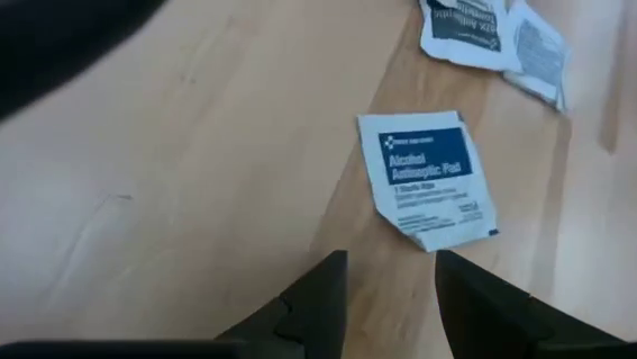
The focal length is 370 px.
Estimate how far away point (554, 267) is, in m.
0.154
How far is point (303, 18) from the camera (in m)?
0.122
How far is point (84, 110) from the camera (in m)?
0.090
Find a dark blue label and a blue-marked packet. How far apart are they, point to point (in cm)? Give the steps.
Dark blue label: pixel (424, 153), depth ≈ 13.3 cm
Blue-marked packet: pixel (429, 187), depth ≈ 13.2 cm
Difference across the image ≈ 1.3 cm
Depth difference = 13.3 − 13.2 = 0.1 cm
Distance = √(difference across the image² + depth difference²) = √(1.3² + 0.1²) = 1.3 cm
